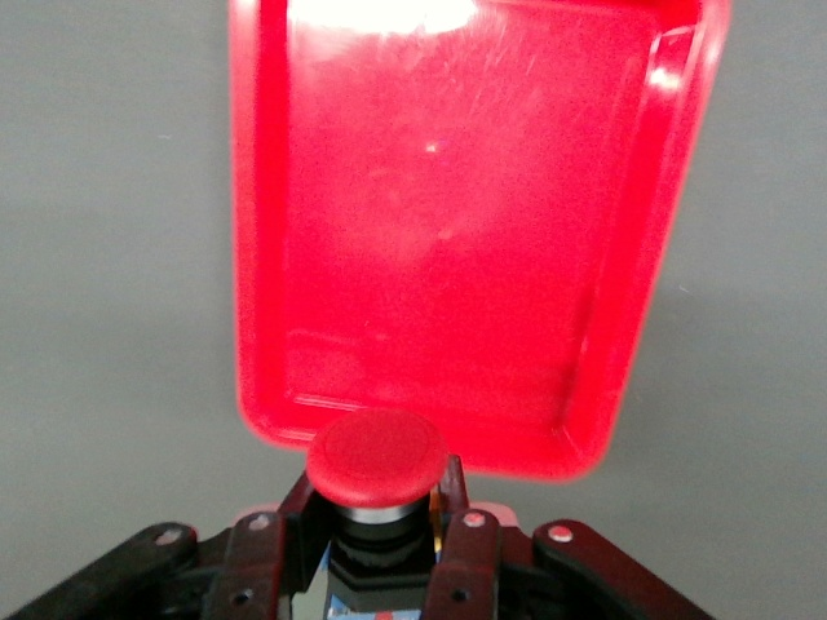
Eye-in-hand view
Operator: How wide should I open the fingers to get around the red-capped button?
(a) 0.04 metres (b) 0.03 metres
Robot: a
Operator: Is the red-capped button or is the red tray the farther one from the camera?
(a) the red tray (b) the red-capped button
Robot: a
